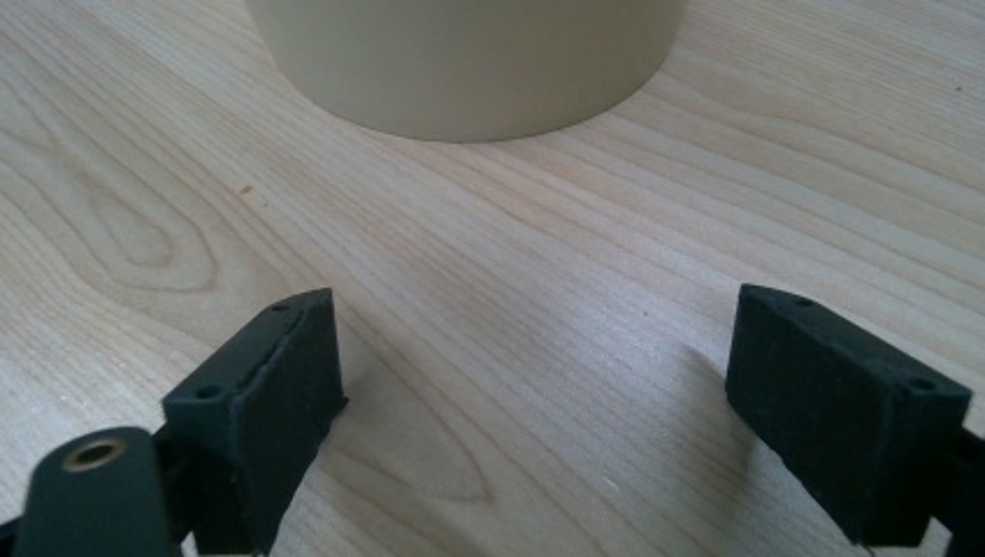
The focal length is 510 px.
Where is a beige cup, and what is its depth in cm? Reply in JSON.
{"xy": [449, 70], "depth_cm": 11.6}
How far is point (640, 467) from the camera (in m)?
0.095
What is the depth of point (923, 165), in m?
0.132
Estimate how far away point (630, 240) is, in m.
0.120
